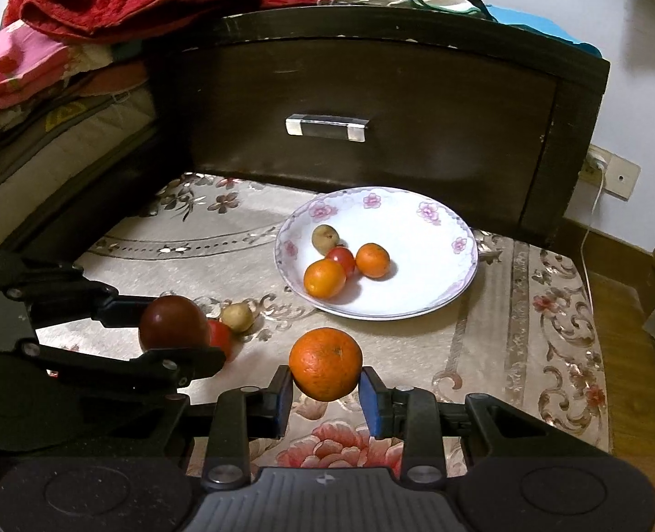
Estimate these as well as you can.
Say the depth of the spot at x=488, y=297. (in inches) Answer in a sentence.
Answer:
In this image, the depth of the spot at x=488, y=297 is roughly 11.1 in.
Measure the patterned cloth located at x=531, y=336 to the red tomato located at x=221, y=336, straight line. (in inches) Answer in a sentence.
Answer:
From the patterned cloth located at x=531, y=336 to the red tomato located at x=221, y=336 it is 10.0 in.
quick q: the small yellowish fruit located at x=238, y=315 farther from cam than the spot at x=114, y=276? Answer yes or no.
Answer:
No
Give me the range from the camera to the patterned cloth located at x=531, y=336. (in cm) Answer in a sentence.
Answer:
The distance between the lens and the patterned cloth located at x=531, y=336 is 24.5 cm.
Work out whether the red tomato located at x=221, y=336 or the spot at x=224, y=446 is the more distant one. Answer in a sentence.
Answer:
Looking at the red tomato located at x=221, y=336 and the spot at x=224, y=446, the one further back is the red tomato located at x=221, y=336.
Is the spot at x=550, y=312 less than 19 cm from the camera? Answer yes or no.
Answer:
No
